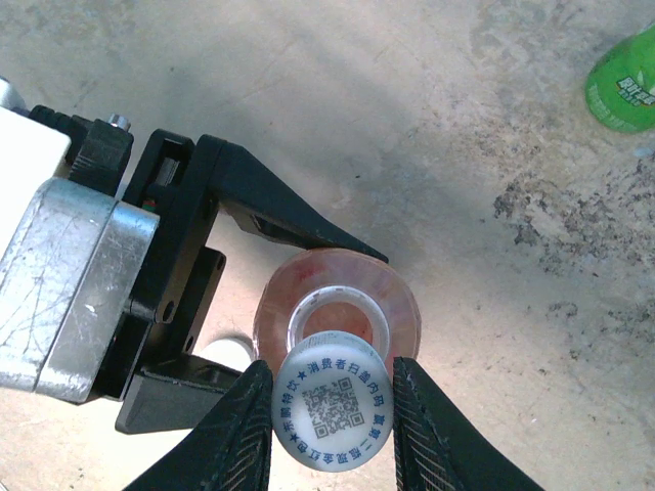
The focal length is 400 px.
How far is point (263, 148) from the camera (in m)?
0.312
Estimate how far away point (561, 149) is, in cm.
31.1
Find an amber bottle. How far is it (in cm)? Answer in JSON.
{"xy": [393, 297], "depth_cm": 13.7}
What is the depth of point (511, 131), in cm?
31.4
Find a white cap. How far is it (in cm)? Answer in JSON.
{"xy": [335, 413], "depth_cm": 9.2}
